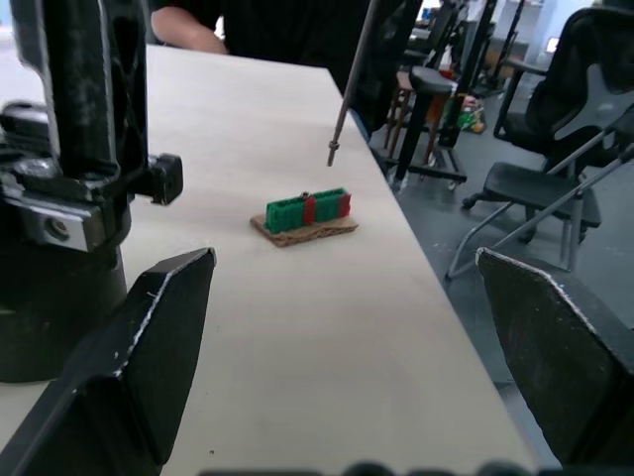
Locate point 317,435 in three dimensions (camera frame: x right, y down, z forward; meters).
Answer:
(0.001, 0.057, 0.112)

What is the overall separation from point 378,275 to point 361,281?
0.44 inches

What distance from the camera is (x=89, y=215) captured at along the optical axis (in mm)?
82

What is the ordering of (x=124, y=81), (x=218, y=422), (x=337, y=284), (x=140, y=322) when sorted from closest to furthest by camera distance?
(x=140, y=322) < (x=124, y=81) < (x=218, y=422) < (x=337, y=284)

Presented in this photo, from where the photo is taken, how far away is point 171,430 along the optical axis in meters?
0.070

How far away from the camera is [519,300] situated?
81 mm

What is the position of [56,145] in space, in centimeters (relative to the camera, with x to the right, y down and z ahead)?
(-5.3, -1.9, 8.1)

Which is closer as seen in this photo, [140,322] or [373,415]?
[140,322]

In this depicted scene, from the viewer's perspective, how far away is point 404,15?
2.995 feet

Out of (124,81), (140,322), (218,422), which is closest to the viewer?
(140,322)

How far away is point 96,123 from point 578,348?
102mm

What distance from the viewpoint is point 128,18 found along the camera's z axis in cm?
8.4

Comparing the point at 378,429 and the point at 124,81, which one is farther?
the point at 378,429

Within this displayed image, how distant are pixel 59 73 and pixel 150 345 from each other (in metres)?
0.056

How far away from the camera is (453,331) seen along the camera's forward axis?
0.522 ft

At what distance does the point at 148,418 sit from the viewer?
62mm

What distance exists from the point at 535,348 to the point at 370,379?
6.7 cm

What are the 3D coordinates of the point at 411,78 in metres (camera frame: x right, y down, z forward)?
(0.233, -0.378, 0.939)

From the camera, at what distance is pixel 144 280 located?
0.074 metres

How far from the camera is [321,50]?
0.807 meters

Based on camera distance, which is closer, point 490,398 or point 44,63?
point 44,63

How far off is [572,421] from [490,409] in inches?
2.73

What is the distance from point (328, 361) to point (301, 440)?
0.101ft
